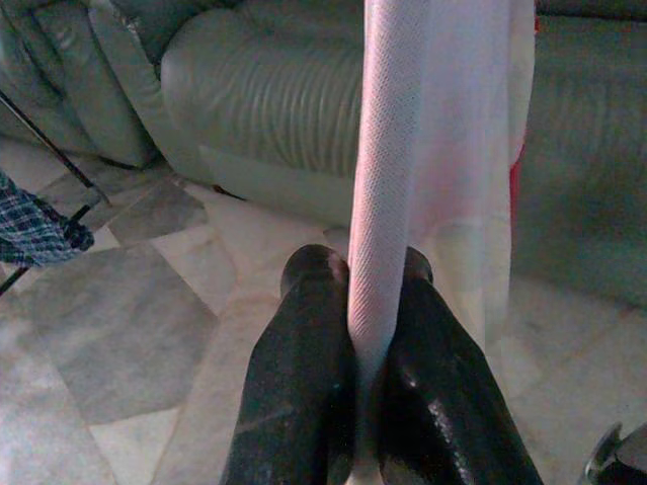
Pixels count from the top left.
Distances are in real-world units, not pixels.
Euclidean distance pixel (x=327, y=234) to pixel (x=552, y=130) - 513 mm.
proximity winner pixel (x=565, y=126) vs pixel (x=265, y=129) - Pixel (x=565, y=126).
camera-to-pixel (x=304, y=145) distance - 683 mm.
